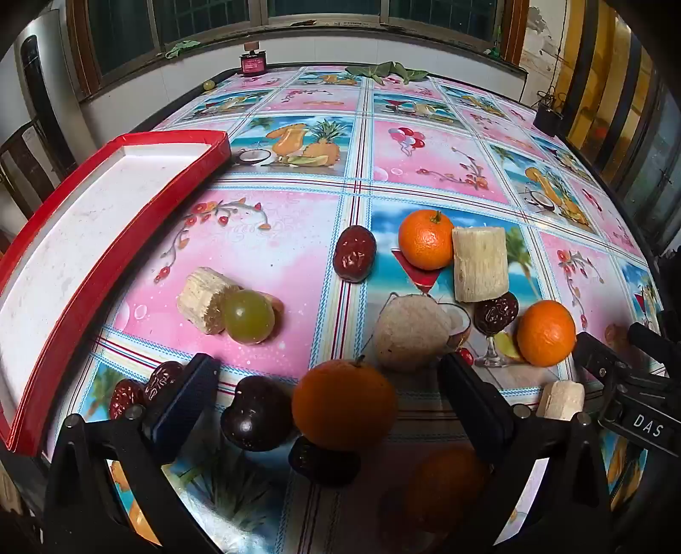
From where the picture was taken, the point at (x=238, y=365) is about 112 mm away.
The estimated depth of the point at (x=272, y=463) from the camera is 87 mm.
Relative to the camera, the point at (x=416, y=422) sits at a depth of 97 mm.
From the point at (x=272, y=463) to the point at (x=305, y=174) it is 190 mm.
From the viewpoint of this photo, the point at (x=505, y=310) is 110 mm away.
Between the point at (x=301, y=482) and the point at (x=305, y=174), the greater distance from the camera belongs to the point at (x=305, y=174).
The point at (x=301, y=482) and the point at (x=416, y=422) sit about 55 mm from each other.
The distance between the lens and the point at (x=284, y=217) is 166 mm.
